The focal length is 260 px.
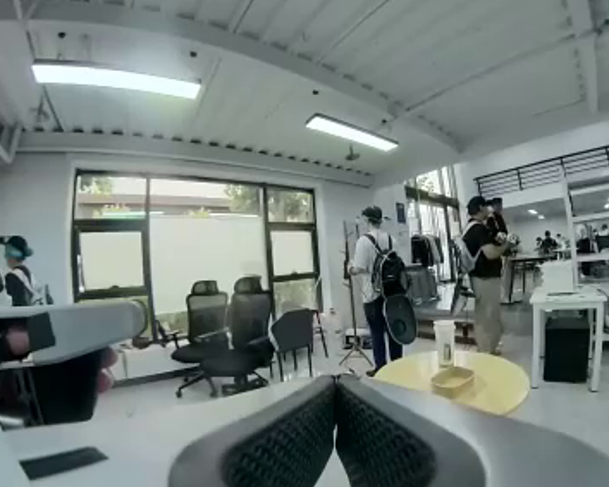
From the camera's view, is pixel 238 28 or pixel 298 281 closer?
pixel 238 28

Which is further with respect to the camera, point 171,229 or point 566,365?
point 171,229

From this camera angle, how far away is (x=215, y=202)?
3.657 meters

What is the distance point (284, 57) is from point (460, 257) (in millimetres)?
2378

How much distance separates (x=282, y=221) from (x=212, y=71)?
2530 mm

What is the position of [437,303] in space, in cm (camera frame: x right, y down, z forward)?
(259.1, 119.1, 459.4)

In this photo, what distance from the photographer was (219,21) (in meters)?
1.466

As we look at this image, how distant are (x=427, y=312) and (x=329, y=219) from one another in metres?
2.291

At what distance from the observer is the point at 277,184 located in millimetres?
4170

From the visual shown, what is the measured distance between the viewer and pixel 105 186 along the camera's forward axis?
114.58 inches

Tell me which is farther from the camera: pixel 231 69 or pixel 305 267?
pixel 305 267

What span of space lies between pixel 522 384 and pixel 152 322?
3612 millimetres

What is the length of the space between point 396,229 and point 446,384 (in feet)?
15.489

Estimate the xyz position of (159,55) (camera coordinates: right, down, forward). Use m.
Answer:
(-1.167, -1.446, 1.672)

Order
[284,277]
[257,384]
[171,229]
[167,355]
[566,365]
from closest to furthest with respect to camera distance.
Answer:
[566,365] < [257,384] < [167,355] < [171,229] < [284,277]

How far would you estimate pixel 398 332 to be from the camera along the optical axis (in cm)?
217.1

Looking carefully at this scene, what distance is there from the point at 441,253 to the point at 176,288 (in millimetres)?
5543

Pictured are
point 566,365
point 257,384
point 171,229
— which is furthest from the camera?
point 171,229

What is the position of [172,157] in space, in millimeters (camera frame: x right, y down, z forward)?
(-1677, -1078, 3083)

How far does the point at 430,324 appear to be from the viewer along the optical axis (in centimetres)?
360.7

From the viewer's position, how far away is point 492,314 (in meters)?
2.095

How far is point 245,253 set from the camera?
3.813 m

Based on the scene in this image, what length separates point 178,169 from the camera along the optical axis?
3.253 metres
